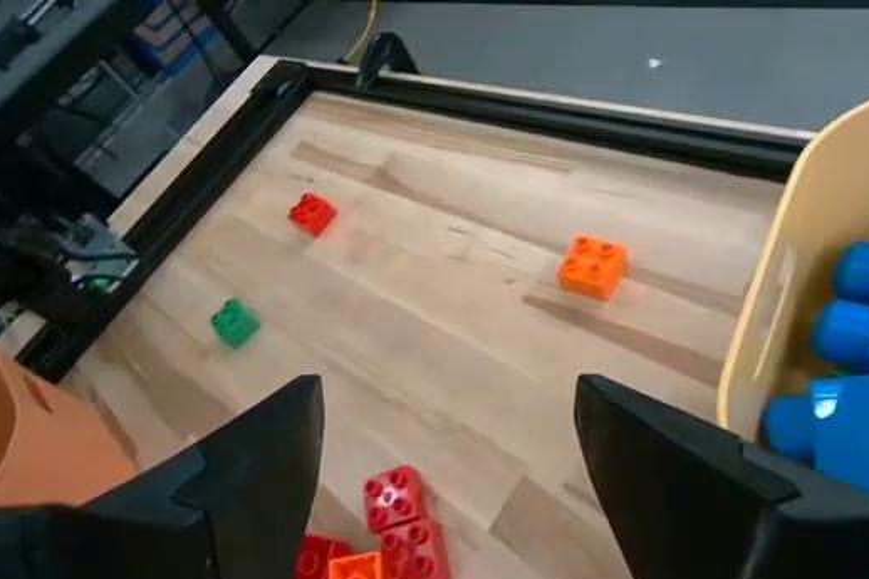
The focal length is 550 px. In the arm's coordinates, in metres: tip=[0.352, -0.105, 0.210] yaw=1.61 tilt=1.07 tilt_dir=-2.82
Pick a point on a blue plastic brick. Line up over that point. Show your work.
Blue plastic brick: pixel (866, 412)
Where the gripper would land: (628, 576)
Error right in the picture ~ 0.103 m
Error up in the picture ~ 0.035 m
Picture right, in the arm's axes = (cos(yaw), sin(yaw)) = (cos(1.61), sin(1.61)) = (-0.039, 0.999)
Picture up, in the arm's axes = (-sin(yaw), cos(yaw)) = (-0.999, -0.039)
Move = error right * picture right + error up * picture up = 0.103 * (-0.039, 0.999) + 0.035 * (-0.999, -0.039) = (-0.039, 0.102) m
New position = tip + move = (0.352, -0.105) + (-0.039, 0.102) = (0.313, -0.003) m
Distance to move = sqrt((-0.039)**2 + 0.102**2) = 0.109 m
Lined up before moving (within 0.02 m)? 0.109 >= 0.02, so no
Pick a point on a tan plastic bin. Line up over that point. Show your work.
Tan plastic bin: pixel (858, 187)
Where the gripper would land: (628, 576)
Error right in the picture ~ 0.136 m
Error up in the picture ~ 0.124 m
Picture right, in the arm's axes = (cos(yaw), sin(yaw)) = (cos(1.61), sin(1.61)) = (-0.039, 0.999)
Picture up, in the arm's axes = (-sin(yaw), cos(yaw)) = (-0.999, -0.039)
Move = error right * picture right + error up * picture up = 0.136 * (-0.039, 0.999) + 0.124 * (-0.999, -0.039) = (-0.129, 0.131) m
New position = tip + move = (0.352, -0.105) + (-0.129, 0.131) = (0.223, 0.026) m
Distance to move = sqrt((-0.129)**2 + 0.131**2) = 0.184 m
Lined up before moving (within 0.02 m)? 0.184 >= 0.02, so no
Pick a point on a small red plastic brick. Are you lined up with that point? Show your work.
Small red plastic brick: pixel (391, 487)
Where the gripper would land: (628, 576)
Error right in the picture ~ -0.119 m
Error up in the picture ~ 0.054 m
Picture right, in the arm's axes = (cos(yaw), sin(yaw)) = (cos(1.61), sin(1.61)) = (-0.039, 0.999)
Picture up, in the arm's axes = (-sin(yaw), cos(yaw)) = (-0.999, -0.039)
Move = error right * picture right + error up * picture up = -0.119 * (-0.039, 0.999) + 0.054 * (-0.999, -0.039) = (-0.049, -0.121) m
New position = tip + move = (0.352, -0.105) + (-0.049, -0.121) = (0.303, -0.226) m
Distance to move = sqrt((-0.049)**2 + (-0.121)**2) = 0.131 m
Lined up (within 0.02 m)? 0.131 >= 0.02, so no
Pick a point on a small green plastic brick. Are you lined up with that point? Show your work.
Small green plastic brick: pixel (235, 324)
Where the gripper would land: (628, 576)
Error right in the picture ~ -0.269 m
Error up in the picture ~ 0.212 m
Picture right, in the arm's axes = (cos(yaw), sin(yaw)) = (cos(1.61), sin(1.61)) = (-0.039, 0.999)
Picture up, in the arm's axes = (-sin(yaw), cos(yaw)) = (-0.999, -0.039)
Move = error right * picture right + error up * picture up = -0.269 * (-0.039, 0.999) + 0.212 * (-0.999, -0.039) = (-0.201, -0.277) m
New position = tip + move = (0.352, -0.105) + (-0.201, -0.277) = (0.151, -0.382) m
Distance to move = sqrt((-0.201)**2 + (-0.277)**2) = 0.342 m
Lined up (within 0.02 m)? 0.342 >= 0.02, so no
